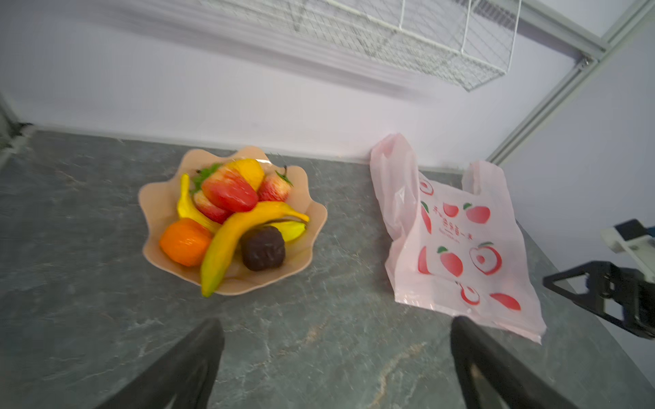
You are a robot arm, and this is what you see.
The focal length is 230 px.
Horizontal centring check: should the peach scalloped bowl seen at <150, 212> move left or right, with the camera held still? Right.
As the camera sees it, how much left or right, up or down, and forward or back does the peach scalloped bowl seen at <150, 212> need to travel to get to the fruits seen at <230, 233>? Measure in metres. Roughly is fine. Right: 0.11 meters / down: 0.03 meters / back: 0.00 meters.
